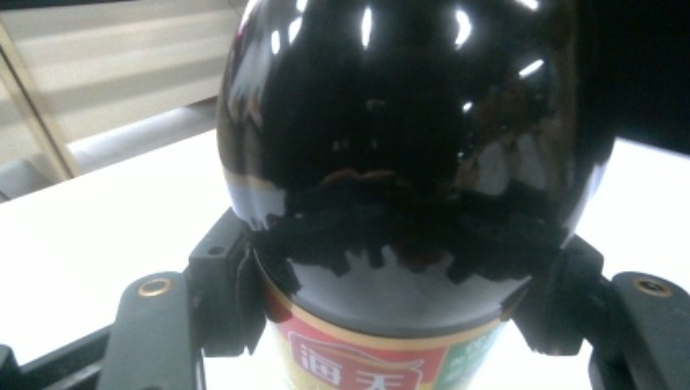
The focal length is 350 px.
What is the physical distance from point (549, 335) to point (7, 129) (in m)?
1.432

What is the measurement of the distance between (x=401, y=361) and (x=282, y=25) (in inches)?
2.34

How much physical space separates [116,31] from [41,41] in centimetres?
20.9

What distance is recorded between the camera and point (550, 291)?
7.2 centimetres

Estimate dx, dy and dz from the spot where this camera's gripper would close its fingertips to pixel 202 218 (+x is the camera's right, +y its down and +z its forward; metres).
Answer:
(-0.120, 0.010, 0.160)

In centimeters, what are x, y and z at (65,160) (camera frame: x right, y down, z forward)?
(-94.6, -12.0, 118.6)

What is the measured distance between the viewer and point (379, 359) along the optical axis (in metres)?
0.066

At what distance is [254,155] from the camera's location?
0.161ft

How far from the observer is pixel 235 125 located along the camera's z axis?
0.050 metres

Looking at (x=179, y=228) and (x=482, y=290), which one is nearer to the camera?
(x=482, y=290)

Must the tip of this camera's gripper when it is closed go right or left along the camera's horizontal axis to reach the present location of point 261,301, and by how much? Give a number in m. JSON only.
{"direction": "left", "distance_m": 0.029}

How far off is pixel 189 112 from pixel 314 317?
200.3 cm

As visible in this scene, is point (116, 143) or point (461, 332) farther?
point (116, 143)

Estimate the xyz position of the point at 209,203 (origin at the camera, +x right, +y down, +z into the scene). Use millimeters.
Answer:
(-111, 7, 288)

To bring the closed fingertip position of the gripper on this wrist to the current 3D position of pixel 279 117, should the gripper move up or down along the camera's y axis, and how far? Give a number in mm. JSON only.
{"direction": "up", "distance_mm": 17}

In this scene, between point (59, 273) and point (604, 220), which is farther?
point (604, 220)

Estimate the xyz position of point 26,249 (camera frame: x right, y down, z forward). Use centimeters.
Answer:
(-21.9, 3.7, 24.1)

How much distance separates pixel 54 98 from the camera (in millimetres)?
1108

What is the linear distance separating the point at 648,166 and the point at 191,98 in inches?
59.65

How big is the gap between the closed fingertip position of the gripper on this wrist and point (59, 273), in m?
0.228

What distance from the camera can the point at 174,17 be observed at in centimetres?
128.9

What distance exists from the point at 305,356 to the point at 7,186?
5.571ft

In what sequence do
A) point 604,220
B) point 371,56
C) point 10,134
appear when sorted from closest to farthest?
point 371,56 → point 604,220 → point 10,134

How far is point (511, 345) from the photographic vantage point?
197 mm

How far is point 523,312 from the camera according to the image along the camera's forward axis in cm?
7.9

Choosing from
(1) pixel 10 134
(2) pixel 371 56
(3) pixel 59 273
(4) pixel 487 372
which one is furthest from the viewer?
(1) pixel 10 134

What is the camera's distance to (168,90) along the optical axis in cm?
138.4
